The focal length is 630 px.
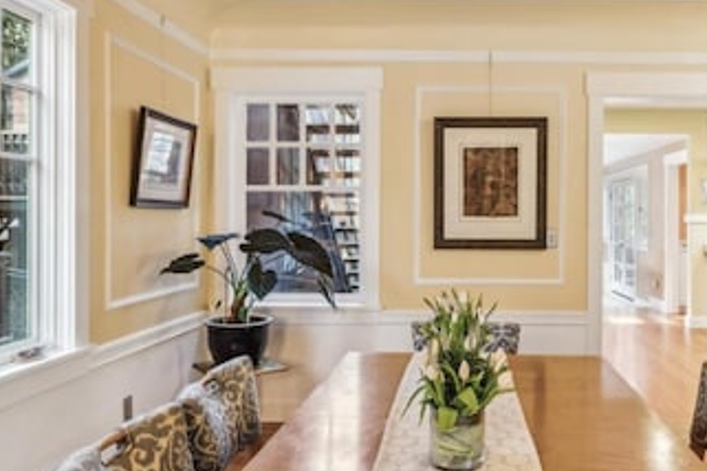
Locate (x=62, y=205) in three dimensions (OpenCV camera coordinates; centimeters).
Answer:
(-113, -12, 273)

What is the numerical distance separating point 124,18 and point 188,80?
0.70 metres

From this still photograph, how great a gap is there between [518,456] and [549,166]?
2.60 meters

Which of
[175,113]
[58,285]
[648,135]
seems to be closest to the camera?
[58,285]

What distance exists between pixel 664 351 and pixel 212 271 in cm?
436

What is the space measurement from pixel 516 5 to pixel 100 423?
2966mm

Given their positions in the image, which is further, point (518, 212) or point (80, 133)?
point (518, 212)

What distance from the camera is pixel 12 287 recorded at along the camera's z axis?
2.58 meters

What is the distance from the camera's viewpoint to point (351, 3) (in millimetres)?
3644

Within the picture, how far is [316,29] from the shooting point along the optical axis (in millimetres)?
3921

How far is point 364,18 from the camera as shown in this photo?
12.4ft

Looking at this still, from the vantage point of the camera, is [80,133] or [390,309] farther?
[390,309]

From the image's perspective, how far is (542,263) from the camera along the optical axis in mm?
3765

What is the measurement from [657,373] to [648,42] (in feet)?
9.27

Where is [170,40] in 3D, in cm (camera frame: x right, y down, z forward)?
(-94, -104, 355)

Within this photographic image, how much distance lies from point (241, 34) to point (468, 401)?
321cm

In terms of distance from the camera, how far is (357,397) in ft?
6.67

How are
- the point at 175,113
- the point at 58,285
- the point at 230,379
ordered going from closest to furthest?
1. the point at 230,379
2. the point at 58,285
3. the point at 175,113

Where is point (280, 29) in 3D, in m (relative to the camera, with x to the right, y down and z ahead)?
(-0.41, -1.25, 3.95)

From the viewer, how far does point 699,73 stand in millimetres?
3549

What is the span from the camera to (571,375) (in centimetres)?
218

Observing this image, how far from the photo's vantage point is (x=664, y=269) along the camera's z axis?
323 inches
